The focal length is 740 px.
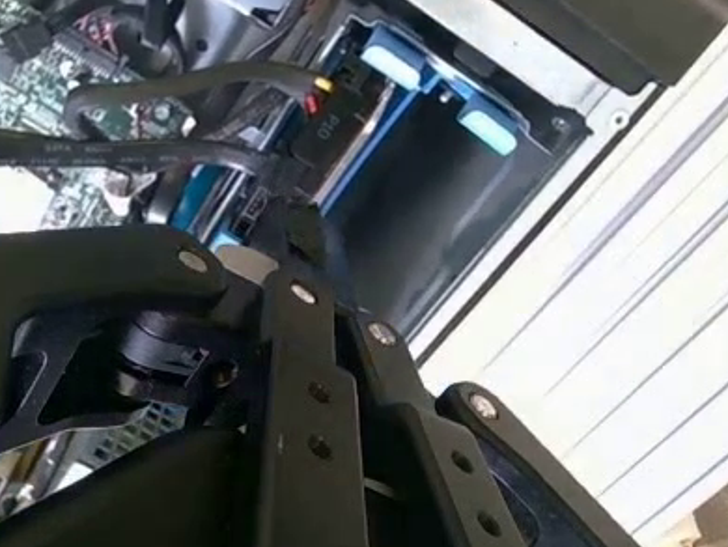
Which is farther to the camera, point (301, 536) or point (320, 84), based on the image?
point (320, 84)

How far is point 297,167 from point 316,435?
0.133 meters

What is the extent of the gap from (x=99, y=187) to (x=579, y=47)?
0.794 feet

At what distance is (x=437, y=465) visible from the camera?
0.295ft

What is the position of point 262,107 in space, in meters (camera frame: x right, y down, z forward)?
(-0.033, -0.053, 0.235)

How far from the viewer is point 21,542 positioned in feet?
0.199

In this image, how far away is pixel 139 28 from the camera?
0.311 meters

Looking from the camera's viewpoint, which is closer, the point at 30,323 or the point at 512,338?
the point at 30,323

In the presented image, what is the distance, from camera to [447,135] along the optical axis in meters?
0.301

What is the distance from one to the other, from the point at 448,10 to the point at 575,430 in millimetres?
327

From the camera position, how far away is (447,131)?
302mm

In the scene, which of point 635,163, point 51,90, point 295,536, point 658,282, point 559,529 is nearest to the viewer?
point 295,536

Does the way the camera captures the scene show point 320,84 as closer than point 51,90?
Yes

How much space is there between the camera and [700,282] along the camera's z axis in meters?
0.406

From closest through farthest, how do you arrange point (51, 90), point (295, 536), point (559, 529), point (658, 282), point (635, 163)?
point (295, 536)
point (559, 529)
point (51, 90)
point (635, 163)
point (658, 282)

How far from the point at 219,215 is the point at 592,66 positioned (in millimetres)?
111

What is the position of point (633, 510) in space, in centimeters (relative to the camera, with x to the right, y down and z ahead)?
(16.5, 14.6, 47.6)

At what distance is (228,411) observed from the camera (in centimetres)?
9.5

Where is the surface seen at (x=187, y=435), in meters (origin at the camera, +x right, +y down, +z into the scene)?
(-0.021, 0.019, 0.085)

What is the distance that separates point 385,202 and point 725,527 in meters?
0.482

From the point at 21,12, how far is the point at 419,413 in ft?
0.968

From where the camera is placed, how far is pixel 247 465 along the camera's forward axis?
0.262 feet

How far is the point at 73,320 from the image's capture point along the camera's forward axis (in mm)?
91
